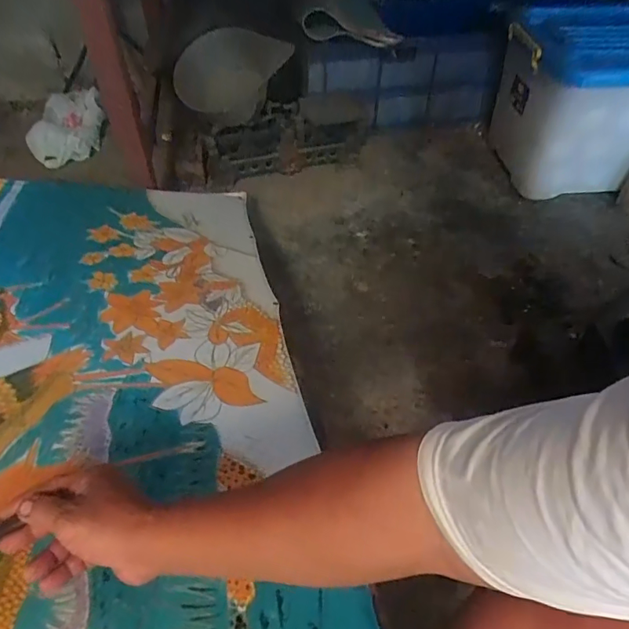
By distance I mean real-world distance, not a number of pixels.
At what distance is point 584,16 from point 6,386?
142.8 cm

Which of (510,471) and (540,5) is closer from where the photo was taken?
(510,471)

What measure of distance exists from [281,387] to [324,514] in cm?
32.8

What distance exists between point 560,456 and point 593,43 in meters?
1.268

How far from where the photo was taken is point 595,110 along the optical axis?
1.108m

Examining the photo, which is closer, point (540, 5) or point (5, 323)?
point (5, 323)

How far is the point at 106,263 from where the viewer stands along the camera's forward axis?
0.858m

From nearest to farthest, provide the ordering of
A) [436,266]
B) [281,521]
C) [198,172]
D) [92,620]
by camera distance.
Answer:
1. [281,521]
2. [92,620]
3. [436,266]
4. [198,172]

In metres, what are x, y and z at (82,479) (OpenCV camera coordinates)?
(-0.209, 0.149, 0.447)

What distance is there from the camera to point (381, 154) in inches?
55.13

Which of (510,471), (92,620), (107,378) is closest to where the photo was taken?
(510,471)

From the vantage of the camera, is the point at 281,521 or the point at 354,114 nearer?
the point at 281,521

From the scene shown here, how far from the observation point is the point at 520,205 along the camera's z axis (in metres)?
1.300

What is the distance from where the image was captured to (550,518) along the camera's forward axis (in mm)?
242

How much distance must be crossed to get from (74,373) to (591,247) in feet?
3.788

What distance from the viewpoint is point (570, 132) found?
1.159m

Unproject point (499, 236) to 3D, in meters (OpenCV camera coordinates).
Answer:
(0.464, -0.195, 1.242)

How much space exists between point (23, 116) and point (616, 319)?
1.815 metres

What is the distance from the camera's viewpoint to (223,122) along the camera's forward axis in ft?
4.304

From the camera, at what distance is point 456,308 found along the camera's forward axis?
108.8 centimetres

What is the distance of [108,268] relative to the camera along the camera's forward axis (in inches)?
33.30

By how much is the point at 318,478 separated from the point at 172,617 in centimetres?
21.6

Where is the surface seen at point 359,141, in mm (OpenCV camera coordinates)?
(122, -469, 1345)
